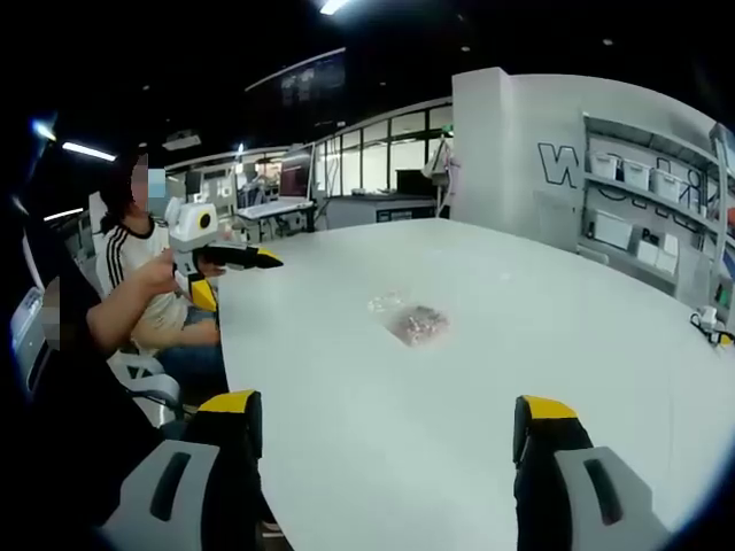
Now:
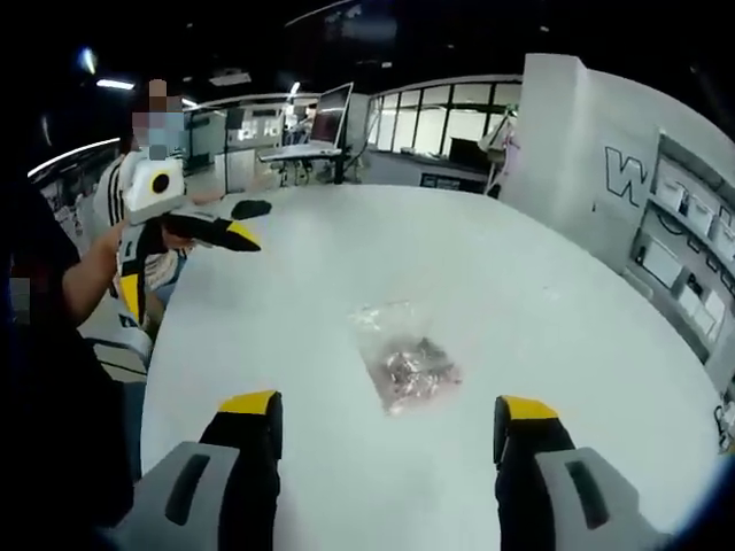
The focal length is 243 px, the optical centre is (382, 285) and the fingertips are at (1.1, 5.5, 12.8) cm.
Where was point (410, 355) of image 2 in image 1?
[413, 315]
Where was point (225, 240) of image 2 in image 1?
[256, 262]
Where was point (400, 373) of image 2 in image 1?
[410, 322]
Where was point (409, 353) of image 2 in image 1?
[412, 314]
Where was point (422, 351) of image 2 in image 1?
[419, 311]
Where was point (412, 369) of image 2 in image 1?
[416, 319]
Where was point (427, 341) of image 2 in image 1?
[421, 307]
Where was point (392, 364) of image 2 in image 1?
[403, 320]
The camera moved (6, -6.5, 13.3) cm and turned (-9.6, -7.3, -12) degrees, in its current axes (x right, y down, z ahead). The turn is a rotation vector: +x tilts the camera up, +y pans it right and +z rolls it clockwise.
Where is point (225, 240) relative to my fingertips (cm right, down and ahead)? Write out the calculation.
In image 1: (256, 262)
Lens distortion: too large to triangulate
Depth by eye ≈ 24.6 cm
Right of the camera ≈ -19.0 cm
Down from the camera ≈ -5.5 cm
From the fingertips = (right, down, depth) - fingertips = (-19.0, -5.5, 24.6) - (1.1, 5.5, 12.8) = (-20.1, -11.0, 11.8) cm
Would closing now pinch that exact spot? no
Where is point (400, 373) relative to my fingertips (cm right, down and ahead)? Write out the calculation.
In image 1: (410, 322)
Lens distortion: small
With the camera's turn undone = (410, 322) rotated by (9.6, 7.3, 12) degrees = (437, 290)
Parallax in y = 290 - 373 = -83 px
Pixels from centre = 290 - 285 = 5 px
Depth = (focal length · move down - pixels from centre · move ahead) / parallax = (243 · (-6.5) - 5 · 13.3) / (-83) = (-1579.5 - 66.5) / (-83) = -1646 / (-83) = 19.8 cm
Right of the camera ≈ 1.6 cm
Down from the camera ≈ 7.6 cm
From the fingertips = (right, down, depth) - fingertips = (1.6, 7.6, 19.8) - (1.1, 5.5, 12.8) = (0.5, 2.1, 7.0) cm
Would closing now pinch that exact spot? no
